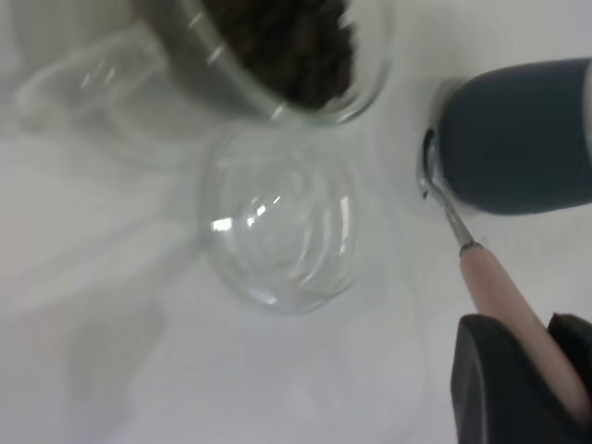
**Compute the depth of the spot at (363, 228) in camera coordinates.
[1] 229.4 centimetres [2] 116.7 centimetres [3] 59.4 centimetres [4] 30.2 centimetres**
4

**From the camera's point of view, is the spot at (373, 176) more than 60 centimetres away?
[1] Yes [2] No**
2

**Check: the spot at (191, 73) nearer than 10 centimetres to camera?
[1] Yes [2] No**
2

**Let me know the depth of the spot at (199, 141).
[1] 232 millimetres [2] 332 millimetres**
1

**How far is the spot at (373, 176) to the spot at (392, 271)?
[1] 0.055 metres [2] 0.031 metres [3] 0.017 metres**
1

